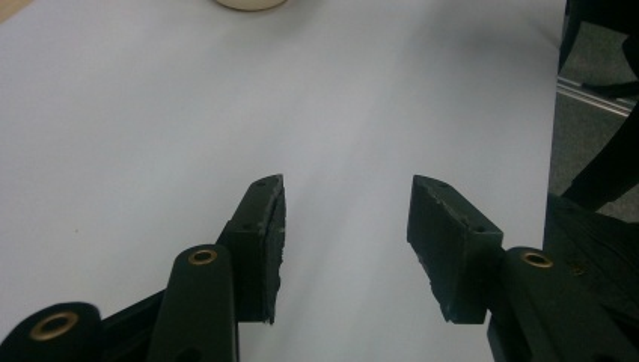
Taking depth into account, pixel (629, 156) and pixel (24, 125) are 62 cm apart.
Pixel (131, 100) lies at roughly 27 cm from the camera.
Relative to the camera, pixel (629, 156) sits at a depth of 39 cm.
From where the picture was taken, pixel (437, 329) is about 21 cm away.
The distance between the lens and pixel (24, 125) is 25 cm.
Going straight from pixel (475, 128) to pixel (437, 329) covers 17 cm.
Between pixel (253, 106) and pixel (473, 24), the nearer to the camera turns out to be pixel (253, 106).
